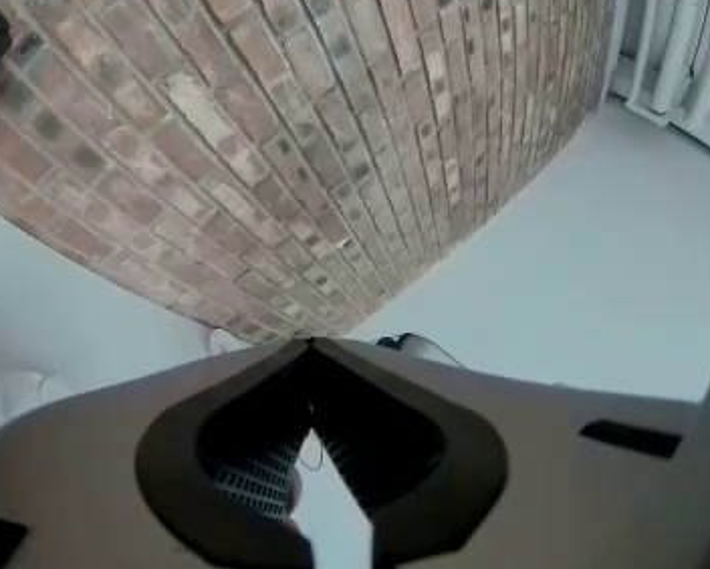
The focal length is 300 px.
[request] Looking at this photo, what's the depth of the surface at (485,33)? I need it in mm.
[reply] 485 mm
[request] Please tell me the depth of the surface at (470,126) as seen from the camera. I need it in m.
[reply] 0.686 m
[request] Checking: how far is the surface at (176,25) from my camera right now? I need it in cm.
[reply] 23.1 cm
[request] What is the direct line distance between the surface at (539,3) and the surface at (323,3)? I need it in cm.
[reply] 61.6 cm
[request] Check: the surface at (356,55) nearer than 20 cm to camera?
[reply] no
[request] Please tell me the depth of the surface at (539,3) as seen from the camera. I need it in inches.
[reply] 19.5 in
